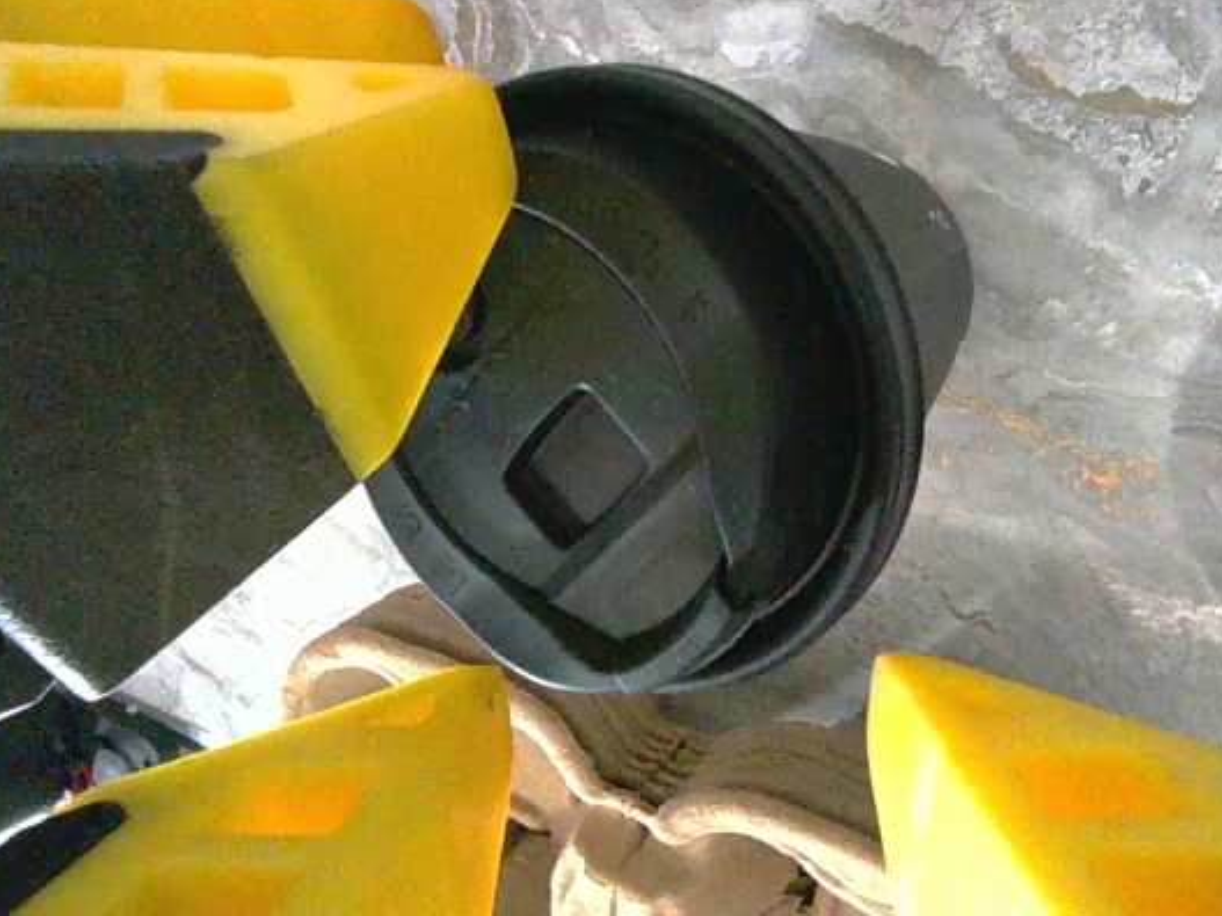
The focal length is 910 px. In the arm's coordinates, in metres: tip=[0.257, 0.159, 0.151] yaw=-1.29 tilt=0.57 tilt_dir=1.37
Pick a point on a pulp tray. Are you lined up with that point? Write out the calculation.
Pulp tray: at (678, 824)
Spot straight below the gripper: (803, 589)
Error right in the image ≈ -0.044 m
Error up in the image ≈ -0.080 m
Image right, in the arm's axes = (cos(yaw), sin(yaw)) = (cos(-1.29), sin(-1.29)) = (0.277, -0.961)
Image up, in the arm's axes = (-sin(yaw), cos(yaw)) = (0.961, 0.277)
Move = error right * image right + error up * image up = -0.044 * (0.277, -0.961) + (-0.080) * (0.961, 0.277) = (-0.089, 0.020) m
Target = tip + move = (0.257, 0.159) + (-0.089, 0.020) = (0.168, 0.179) m
Distance to move = sqrt((-0.089)^2 + 0.020^2) = 0.091 m
Lined up (within 0.02 m)? 0.091 >= 0.02, so no
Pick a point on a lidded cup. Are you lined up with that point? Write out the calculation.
Lidded cup: at (655, 383)
Spot straight below the gripper: (803, 589)
Error right in the image ≈ -0.010 m
Error up in the image ≈ 0.031 m
Image right, in the arm's axes = (cos(yaw), sin(yaw)) = (cos(-1.29), sin(-1.29)) = (0.277, -0.961)
Image up, in the arm's axes = (-sin(yaw), cos(yaw)) = (0.961, 0.277)
Move = error right * image right + error up * image up = -0.010 * (0.277, -0.961) + 0.031 * (0.961, 0.277) = (0.027, 0.018) m
Target = tip + move = (0.257, 0.159) + (0.027, 0.018) = (0.284, 0.177) m
Distance to move = sqrt(0.027^2 + 0.018^2) = 0.032 m
Lined up (within 0.02 m)? 0.032 >= 0.02, so no
